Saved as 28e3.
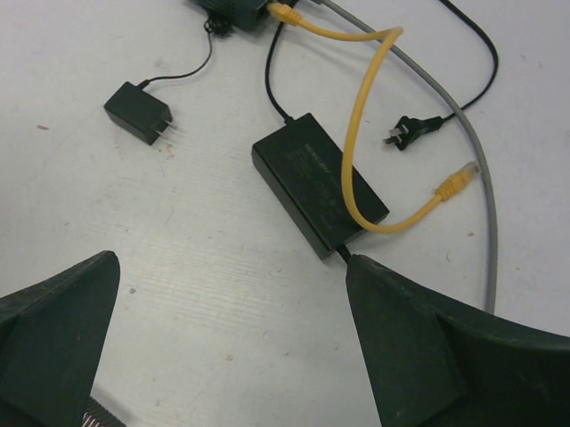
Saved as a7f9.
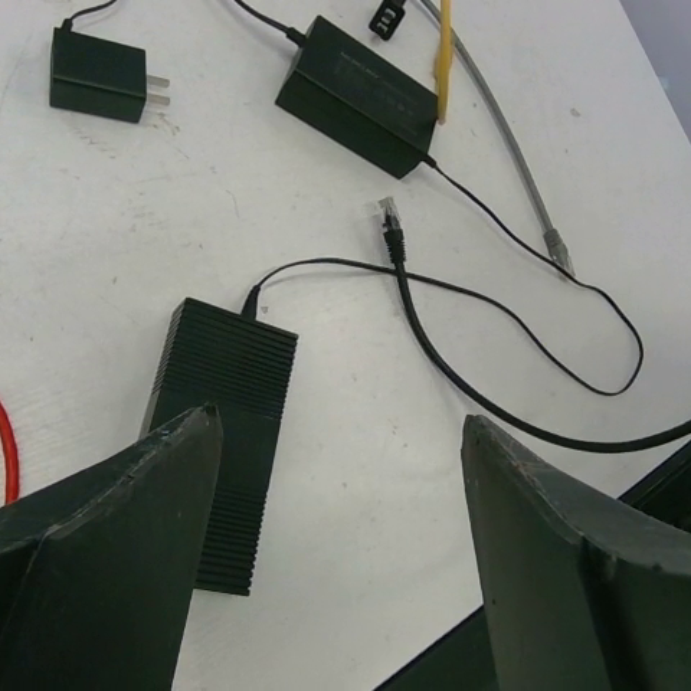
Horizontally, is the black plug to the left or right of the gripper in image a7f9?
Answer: left
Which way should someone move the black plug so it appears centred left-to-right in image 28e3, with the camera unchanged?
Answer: right
